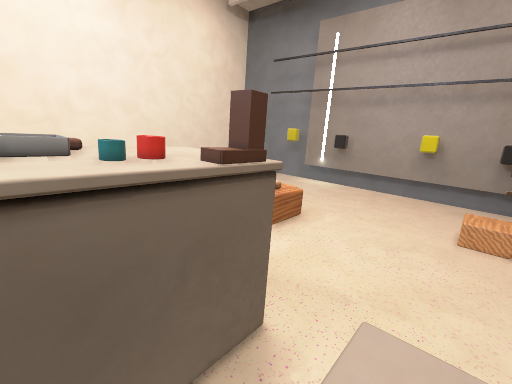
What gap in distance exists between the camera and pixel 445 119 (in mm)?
4127

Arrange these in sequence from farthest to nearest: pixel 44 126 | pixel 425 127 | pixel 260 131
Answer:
pixel 425 127
pixel 44 126
pixel 260 131

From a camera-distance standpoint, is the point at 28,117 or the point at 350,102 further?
the point at 350,102

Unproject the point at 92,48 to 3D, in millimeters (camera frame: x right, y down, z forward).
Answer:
(-2714, -2382, 4247)

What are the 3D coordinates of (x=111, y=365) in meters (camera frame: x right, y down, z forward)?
(-0.411, 0.493, 0.728)

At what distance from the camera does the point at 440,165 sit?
4246 mm

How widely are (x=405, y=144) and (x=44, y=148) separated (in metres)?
5.048

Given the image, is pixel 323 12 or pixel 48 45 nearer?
pixel 48 45

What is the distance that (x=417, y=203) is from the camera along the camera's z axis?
434.4 centimetres

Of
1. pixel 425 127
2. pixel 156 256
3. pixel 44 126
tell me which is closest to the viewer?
pixel 156 256

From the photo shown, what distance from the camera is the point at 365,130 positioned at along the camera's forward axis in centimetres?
494.4

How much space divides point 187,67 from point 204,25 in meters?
1.056

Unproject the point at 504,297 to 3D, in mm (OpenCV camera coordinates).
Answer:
(1699, 721, 1750)

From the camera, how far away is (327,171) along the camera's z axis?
574.1 centimetres

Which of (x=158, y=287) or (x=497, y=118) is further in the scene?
(x=497, y=118)

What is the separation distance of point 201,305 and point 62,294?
1.553 ft

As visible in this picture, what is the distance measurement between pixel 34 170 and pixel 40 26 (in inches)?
186.84

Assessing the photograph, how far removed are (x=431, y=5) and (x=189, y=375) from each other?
18.602ft

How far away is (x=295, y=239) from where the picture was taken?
2473mm

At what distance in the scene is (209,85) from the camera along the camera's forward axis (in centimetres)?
612.7

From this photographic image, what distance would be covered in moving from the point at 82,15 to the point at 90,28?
0.184 meters

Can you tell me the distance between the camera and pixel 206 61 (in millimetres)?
5933

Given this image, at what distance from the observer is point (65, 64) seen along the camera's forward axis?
4025 millimetres
